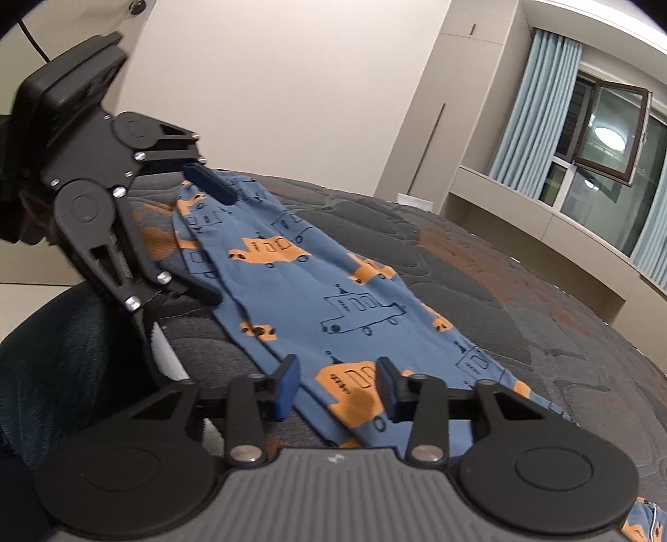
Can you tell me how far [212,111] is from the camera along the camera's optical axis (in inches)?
48.62

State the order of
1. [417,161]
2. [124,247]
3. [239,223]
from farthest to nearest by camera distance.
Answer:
1. [417,161]
2. [239,223]
3. [124,247]

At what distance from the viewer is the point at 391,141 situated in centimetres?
205.0

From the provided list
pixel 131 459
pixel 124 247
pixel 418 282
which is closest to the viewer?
pixel 131 459

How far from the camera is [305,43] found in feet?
4.153

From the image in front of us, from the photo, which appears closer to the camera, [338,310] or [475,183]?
[338,310]

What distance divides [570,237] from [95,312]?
1970 millimetres

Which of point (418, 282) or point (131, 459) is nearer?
point (131, 459)

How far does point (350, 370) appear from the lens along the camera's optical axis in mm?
188

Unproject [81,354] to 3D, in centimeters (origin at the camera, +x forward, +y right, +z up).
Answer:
(18.2, -20.8, -5.4)

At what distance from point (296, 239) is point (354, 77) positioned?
1746 mm

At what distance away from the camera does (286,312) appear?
216 millimetres

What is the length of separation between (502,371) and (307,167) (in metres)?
1.761

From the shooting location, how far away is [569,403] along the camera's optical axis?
262 millimetres

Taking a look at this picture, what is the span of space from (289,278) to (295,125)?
1.592 metres

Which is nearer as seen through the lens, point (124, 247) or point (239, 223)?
point (124, 247)

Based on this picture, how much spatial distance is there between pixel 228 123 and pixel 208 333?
1499 mm

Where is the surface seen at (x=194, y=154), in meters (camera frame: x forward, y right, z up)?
(0.215, -0.116, 0.108)

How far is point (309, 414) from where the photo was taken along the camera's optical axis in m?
0.147

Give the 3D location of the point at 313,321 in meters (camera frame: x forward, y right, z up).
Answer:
(0.220, -0.017, -0.024)

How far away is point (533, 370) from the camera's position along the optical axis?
1.008ft

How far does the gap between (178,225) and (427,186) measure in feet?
6.409

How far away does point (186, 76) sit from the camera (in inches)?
41.32
